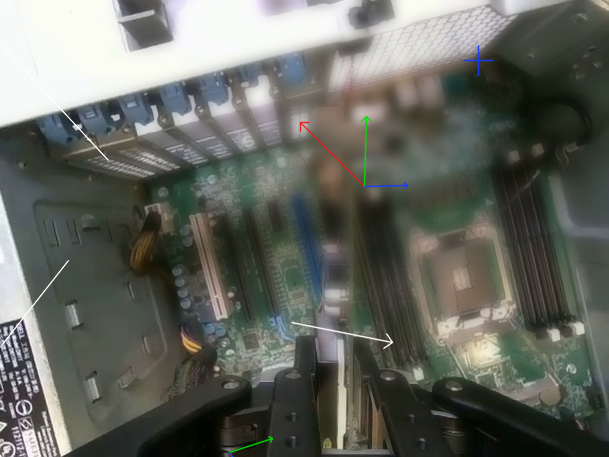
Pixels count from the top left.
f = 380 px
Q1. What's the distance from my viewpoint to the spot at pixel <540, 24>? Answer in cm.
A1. roughly 21.3 cm

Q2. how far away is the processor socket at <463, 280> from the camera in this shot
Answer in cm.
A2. roughly 30.8 cm

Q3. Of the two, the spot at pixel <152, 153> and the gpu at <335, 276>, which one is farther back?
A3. the spot at pixel <152, 153>

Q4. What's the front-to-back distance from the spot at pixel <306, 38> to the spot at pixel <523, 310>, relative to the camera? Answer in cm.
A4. roughly 15.3 cm

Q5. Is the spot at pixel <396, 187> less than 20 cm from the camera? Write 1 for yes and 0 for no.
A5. 0

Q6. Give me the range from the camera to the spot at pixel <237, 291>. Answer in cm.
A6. roughly 30.5 cm

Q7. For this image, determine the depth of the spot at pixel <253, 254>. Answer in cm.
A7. roughly 30.5 cm

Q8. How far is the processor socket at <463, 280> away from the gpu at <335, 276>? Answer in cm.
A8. roughly 20.3 cm

